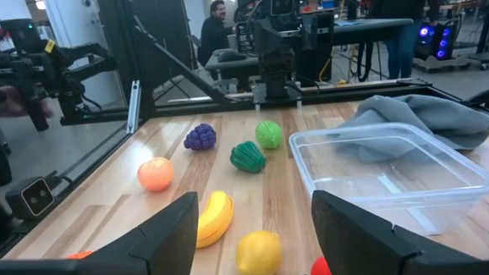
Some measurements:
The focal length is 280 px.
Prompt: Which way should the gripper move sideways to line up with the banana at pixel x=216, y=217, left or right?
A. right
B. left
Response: B. left

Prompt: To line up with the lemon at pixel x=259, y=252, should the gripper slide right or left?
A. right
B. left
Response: A. right

